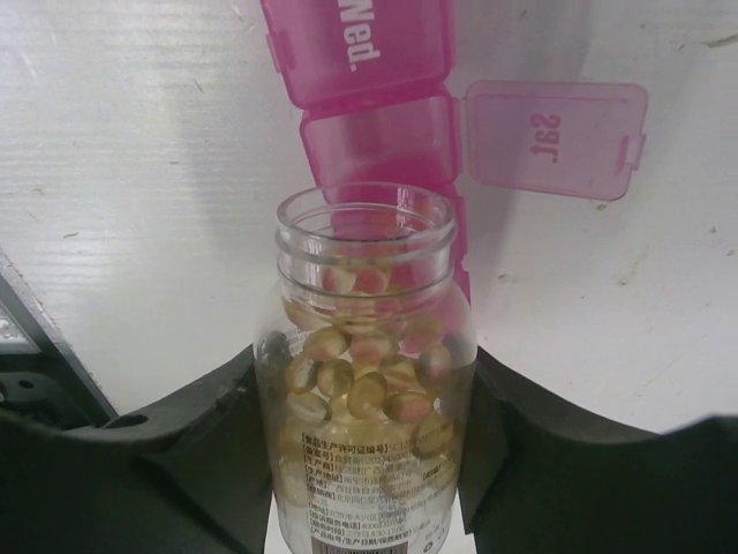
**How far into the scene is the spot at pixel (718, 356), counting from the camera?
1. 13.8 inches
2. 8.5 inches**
2

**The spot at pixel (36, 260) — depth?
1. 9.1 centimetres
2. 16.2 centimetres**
2

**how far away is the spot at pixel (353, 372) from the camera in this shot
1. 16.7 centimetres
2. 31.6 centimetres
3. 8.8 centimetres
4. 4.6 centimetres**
3

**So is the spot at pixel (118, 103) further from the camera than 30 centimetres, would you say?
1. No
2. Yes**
1

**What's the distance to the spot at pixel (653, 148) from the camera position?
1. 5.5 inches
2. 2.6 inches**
1

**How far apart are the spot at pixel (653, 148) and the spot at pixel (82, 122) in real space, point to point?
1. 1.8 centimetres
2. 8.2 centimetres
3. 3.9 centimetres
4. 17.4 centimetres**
4

